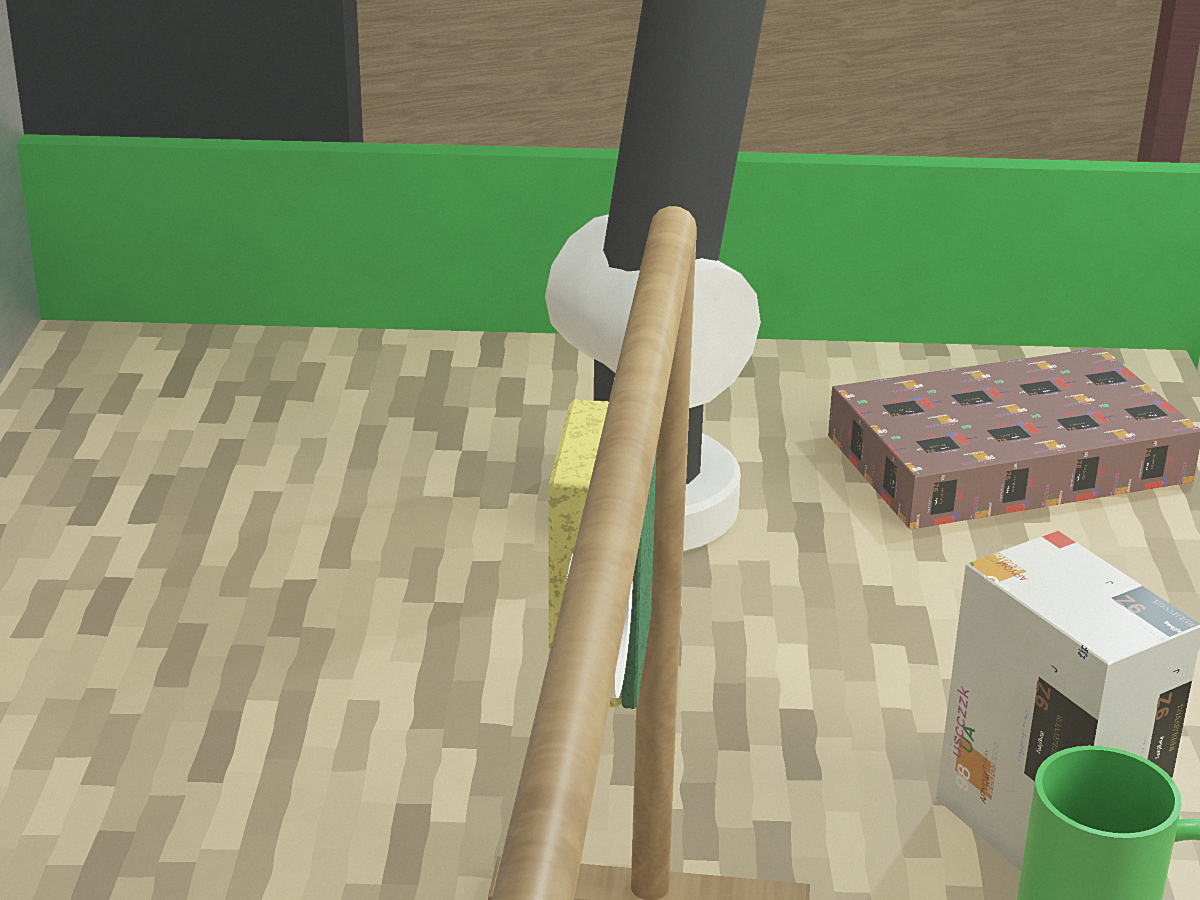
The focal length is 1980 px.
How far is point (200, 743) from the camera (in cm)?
110.8
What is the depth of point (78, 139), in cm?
150.9
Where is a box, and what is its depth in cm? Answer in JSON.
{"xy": [1011, 436], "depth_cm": 134.4}
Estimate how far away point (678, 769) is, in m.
1.09
